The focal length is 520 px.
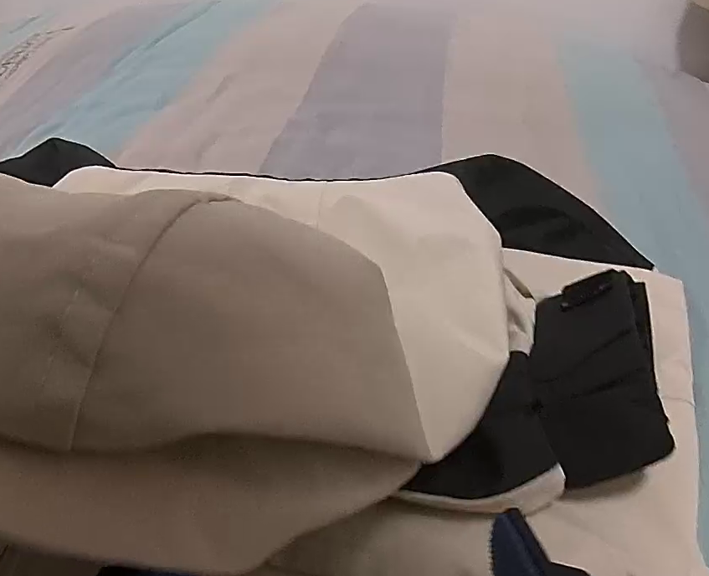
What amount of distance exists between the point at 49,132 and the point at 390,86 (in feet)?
1.202

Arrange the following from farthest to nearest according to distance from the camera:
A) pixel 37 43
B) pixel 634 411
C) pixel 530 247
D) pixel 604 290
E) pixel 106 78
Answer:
pixel 37 43
pixel 106 78
pixel 530 247
pixel 604 290
pixel 634 411

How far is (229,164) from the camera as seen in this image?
0.408 meters

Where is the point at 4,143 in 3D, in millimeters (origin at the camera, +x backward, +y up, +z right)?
(-459, 179, -377)

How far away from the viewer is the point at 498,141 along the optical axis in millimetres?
463

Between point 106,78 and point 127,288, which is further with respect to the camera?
point 106,78

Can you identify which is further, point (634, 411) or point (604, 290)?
point (604, 290)

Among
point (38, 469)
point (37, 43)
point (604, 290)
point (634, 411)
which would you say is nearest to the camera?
point (38, 469)

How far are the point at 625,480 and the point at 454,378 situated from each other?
0.299 ft

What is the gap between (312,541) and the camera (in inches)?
6.39

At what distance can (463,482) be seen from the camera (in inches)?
6.65

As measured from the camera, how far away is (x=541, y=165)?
1.437ft

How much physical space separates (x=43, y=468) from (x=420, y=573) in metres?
0.131

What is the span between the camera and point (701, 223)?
0.413m

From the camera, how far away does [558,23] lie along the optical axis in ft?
2.476

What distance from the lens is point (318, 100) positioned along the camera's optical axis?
0.502 metres

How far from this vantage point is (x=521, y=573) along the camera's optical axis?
8.8 centimetres

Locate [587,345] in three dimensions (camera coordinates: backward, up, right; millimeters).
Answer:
(-188, -20, 91)

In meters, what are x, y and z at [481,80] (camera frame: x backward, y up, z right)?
(-0.558, 0.247, 0.145)

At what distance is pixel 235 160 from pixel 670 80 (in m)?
0.676

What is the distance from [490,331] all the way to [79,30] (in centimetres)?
85.0

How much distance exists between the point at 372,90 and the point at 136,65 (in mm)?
316

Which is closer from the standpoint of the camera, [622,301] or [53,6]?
[622,301]
